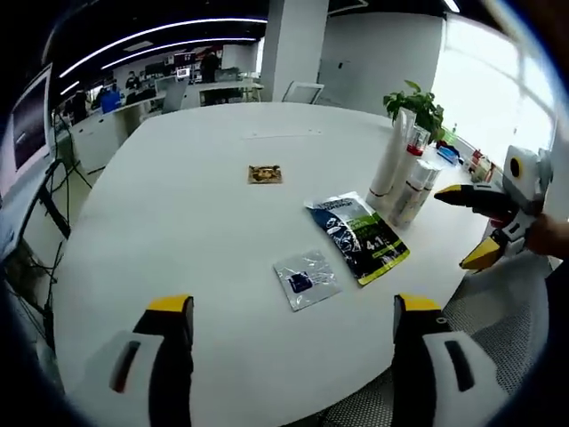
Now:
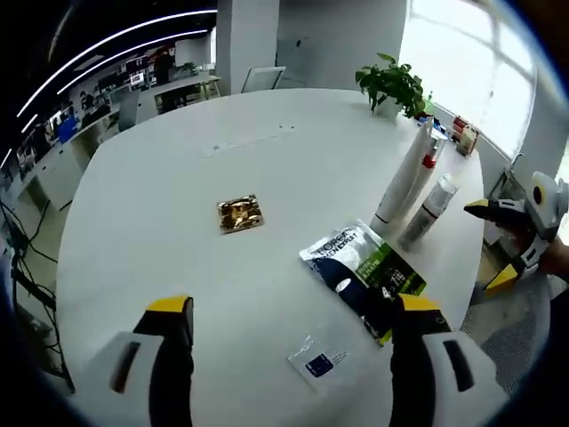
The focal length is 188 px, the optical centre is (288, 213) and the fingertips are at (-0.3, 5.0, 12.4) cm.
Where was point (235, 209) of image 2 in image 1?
[262, 171]
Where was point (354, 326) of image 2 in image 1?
[338, 262]
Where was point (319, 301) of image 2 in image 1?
[313, 236]
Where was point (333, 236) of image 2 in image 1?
[333, 199]
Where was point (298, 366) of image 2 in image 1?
[284, 284]
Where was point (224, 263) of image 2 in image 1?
[246, 200]
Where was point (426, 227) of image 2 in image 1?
[410, 201]
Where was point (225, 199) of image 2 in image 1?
[256, 165]
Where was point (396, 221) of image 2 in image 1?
[388, 201]
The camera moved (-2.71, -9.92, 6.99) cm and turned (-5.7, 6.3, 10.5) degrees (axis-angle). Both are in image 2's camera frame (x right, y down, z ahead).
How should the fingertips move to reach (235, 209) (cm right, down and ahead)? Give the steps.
Match in image 1: (262, 171)
Lens distortion: small
Corrected for the turn = (262, 171) rotated by (5.7, -6.3, -10.5) degrees = (230, 157)
Parallax in y = 157 - 209 = -52 px
Pixels from centre = 157 - 213 = -56 px
Depth = (focal length · move down - pixels from centre · move ahead) / parallax = (188 · (-9.92) - (-56) · 6.99) / (-52) = (-1864.96 - (-391.44)) / (-52) = -1473.52 / (-52) = 28.3 cm
Right of the camera = (x - centre x) · depth / focal length = (235 - 288) · 28.3 / 188 = -8.0 cm
Down from the camera = (y - centre y) · depth / focal length = (209 - 213) · 28.3 / 188 = -0.6 cm
Offset = (right, down, depth) - fingertips = (-8.0, -0.6, 28.3) - (-0.3, 5.0, 12.4) = (-7.7, -5.6, 15.9) cm
Would closing now pinch that exact spot? no
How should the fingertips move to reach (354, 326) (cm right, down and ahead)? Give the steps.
Match in image 1: (338, 262)
Lens distortion: too large to triangulate
Estimated depth ≈ 17.5 cm
Right of the camera ≈ 7.5 cm
Down from the camera ≈ 12.9 cm
Offset = (right, down, depth) - fingertips = (7.5, 12.9, 17.5) - (-0.3, 5.0, 12.4) = (7.8, 7.9, 5.1) cm
Would closing now pinch that exact spot? no
